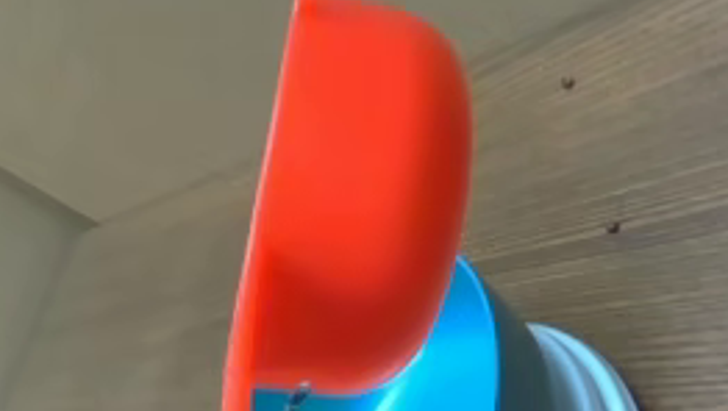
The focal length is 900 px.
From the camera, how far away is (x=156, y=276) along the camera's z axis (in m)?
0.85

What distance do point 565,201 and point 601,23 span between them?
0.394 ft

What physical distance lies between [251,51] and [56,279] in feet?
1.64

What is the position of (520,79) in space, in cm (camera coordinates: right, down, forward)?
(9.6, -7.9, 57.3)

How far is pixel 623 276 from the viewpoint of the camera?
1.442 feet

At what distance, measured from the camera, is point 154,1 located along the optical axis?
0.65m

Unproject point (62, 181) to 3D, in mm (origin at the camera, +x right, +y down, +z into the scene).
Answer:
(-333, -26, 966)

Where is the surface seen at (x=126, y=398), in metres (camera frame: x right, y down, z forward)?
(-0.205, 0.166, 0.770)

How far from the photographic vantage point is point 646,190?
454 millimetres

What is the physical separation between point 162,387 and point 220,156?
0.715 feet

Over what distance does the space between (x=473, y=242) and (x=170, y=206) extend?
0.46 m

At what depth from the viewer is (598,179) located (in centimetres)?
48.2

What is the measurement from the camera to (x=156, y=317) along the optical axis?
806mm

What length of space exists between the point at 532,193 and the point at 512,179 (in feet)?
0.07

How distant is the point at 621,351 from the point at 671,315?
0.090 feet

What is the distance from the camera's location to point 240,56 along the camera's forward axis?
68.2 centimetres

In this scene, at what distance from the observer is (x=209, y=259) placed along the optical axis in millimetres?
779

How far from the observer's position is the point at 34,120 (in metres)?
0.86
